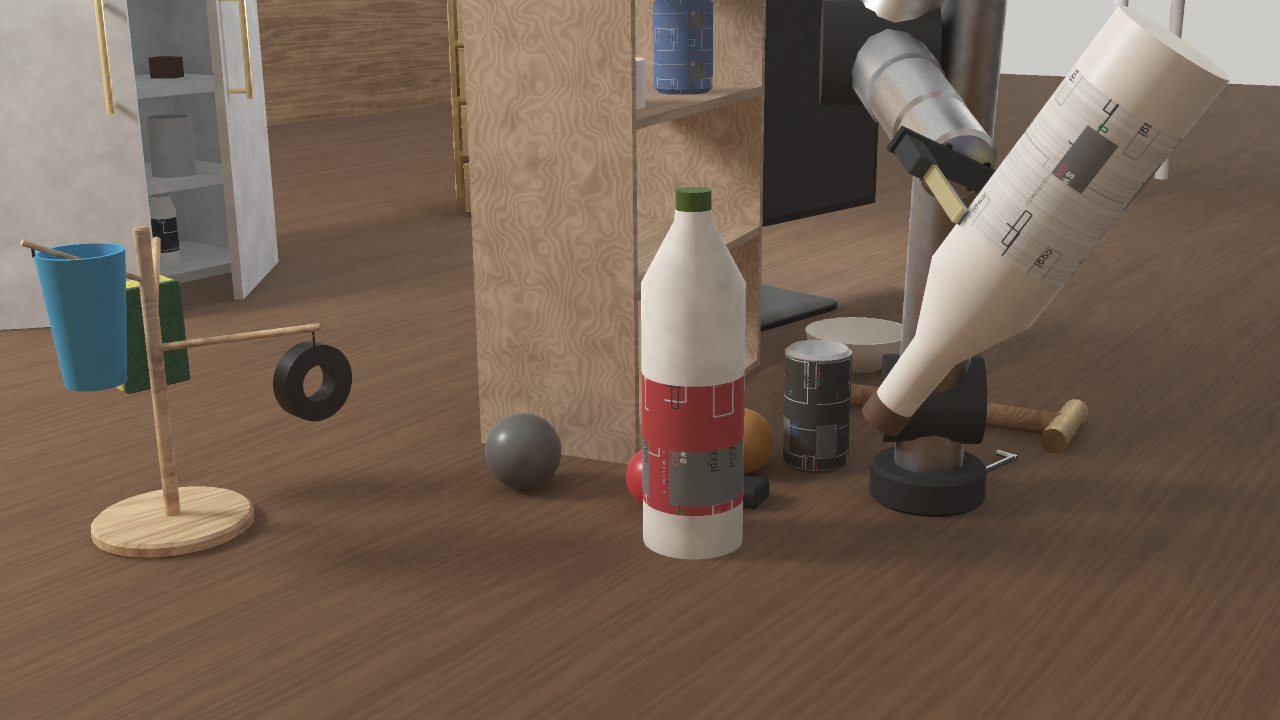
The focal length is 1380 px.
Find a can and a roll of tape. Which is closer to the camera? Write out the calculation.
Can: pixel (817, 406), depth ≈ 135.4 cm
Roll of tape: pixel (296, 372), depth ≈ 116.1 cm
Depths: 116.1 < 135.4
Closer to the camera: roll of tape
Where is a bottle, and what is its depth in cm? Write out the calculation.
Pixel: (693, 388)
Edges: (693, 187), (693, 558)
Size in pixels = 558 - 187 = 371 px
Actual size ≈ 31.5 cm
Depth = focal length · actual size / size in pixels = 1380 · 31.5 / 371 = 117.2 cm
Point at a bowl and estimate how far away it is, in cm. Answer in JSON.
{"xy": [860, 334], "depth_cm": 177.5}
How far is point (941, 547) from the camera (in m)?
1.203
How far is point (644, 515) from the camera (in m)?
1.209
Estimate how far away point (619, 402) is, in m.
1.392
